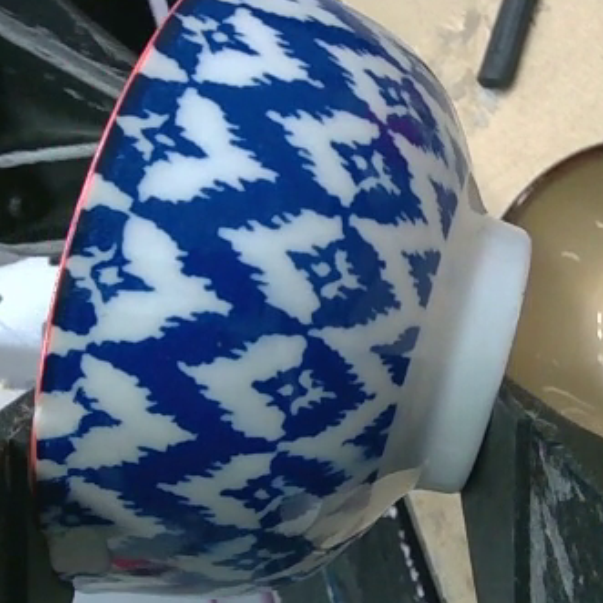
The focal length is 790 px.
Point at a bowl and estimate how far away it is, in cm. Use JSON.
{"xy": [277, 337], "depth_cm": 9.7}
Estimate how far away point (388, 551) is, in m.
0.395
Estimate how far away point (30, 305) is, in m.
0.422
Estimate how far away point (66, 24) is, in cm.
15.3
